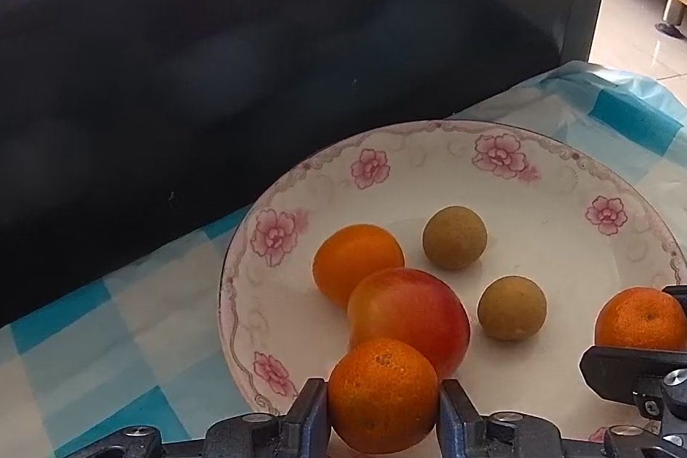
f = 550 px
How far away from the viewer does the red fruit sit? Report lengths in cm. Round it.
Approximately 16 cm.
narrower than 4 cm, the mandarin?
Yes.
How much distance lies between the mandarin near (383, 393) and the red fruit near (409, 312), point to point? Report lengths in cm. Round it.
Approximately 4 cm.
